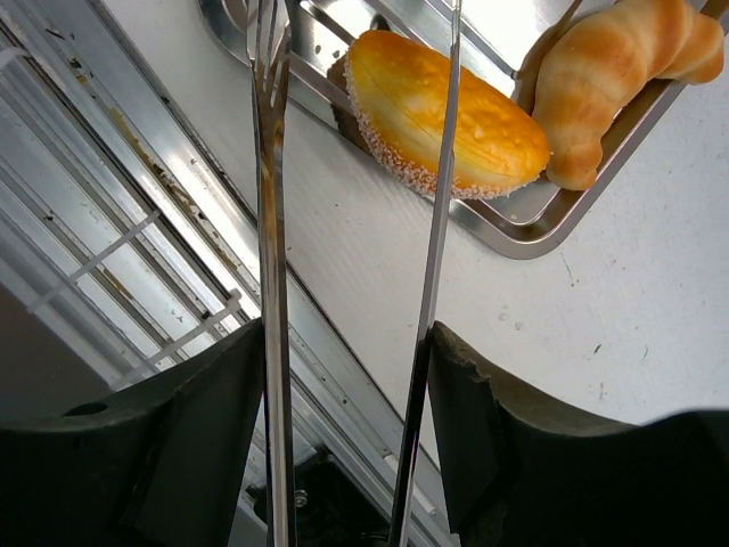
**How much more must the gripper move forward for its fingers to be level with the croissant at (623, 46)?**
Roughly 0.153 m

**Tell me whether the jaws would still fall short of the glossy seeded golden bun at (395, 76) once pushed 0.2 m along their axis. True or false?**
False

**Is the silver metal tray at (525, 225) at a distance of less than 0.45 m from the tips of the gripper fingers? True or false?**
True

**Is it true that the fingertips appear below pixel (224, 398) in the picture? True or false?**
False

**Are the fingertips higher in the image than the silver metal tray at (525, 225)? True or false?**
False

